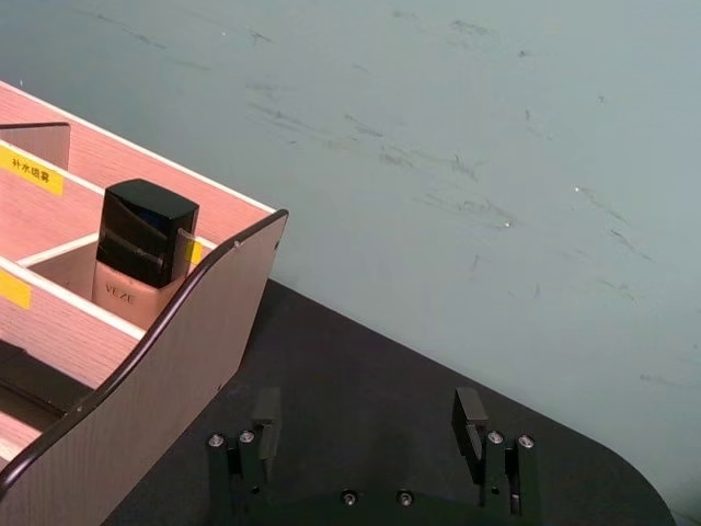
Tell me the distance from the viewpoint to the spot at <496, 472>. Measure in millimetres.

approximately 124 mm

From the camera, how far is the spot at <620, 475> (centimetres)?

approximately 38.0 cm

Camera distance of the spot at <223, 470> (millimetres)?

approximately 125 mm

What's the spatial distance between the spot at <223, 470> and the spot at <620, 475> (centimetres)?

approximately 39.9 cm

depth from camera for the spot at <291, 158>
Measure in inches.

approximately 16.8 in

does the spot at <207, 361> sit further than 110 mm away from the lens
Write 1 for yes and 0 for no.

1

